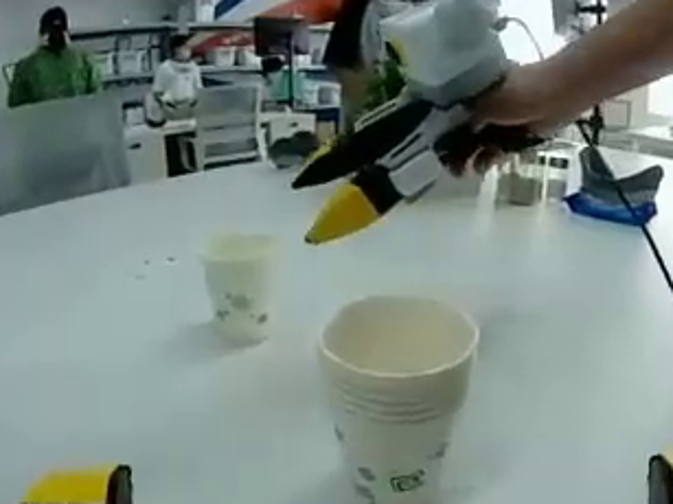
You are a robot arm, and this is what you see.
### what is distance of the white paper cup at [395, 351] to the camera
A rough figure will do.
0.24 m.

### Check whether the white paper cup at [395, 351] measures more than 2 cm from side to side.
Yes.

